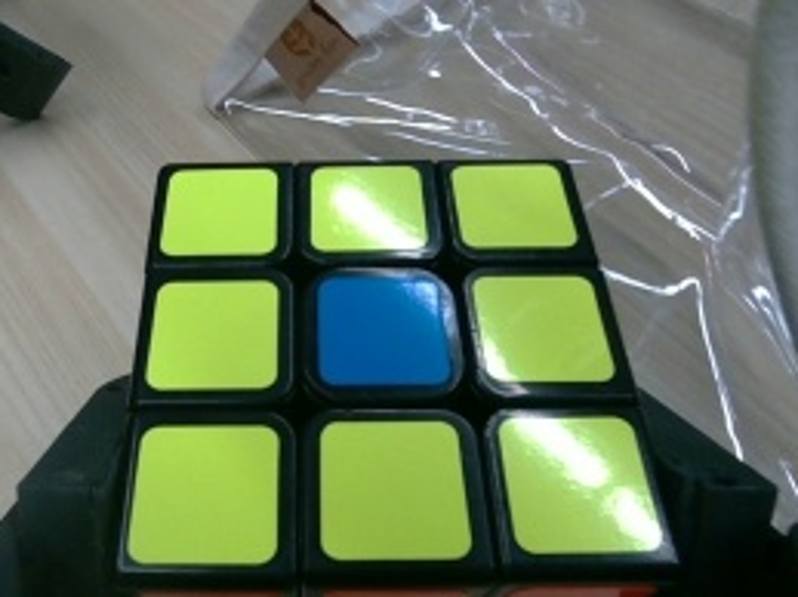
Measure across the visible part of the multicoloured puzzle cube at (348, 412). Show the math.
True size: about 4.8 cm
Edges: (134, 412), (639, 412)
Apparent size = 639 - 134 = 505 px
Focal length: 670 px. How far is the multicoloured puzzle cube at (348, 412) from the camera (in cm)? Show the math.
Distance from the camera = focal length * true size / apparent size = 670 * 4.8 / 505 = 6.4 cm
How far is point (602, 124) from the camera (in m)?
0.22
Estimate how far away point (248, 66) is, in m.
0.21
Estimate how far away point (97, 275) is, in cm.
18.6
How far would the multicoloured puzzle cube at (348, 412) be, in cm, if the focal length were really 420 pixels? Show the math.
Distance from the camera = focal length * true size / apparent size = 420 * 4.8 / 505 = 4.0 cm
